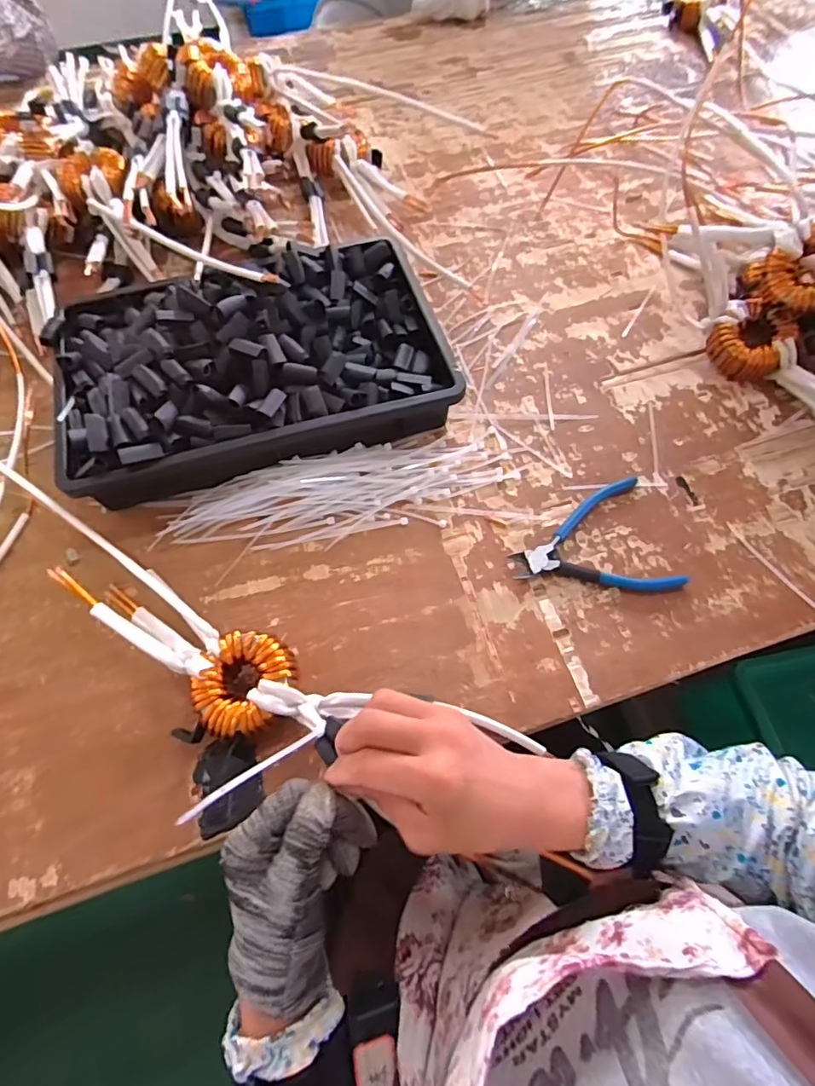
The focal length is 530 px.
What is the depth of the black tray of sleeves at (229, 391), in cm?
52.2
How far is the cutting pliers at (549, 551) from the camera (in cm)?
47.5
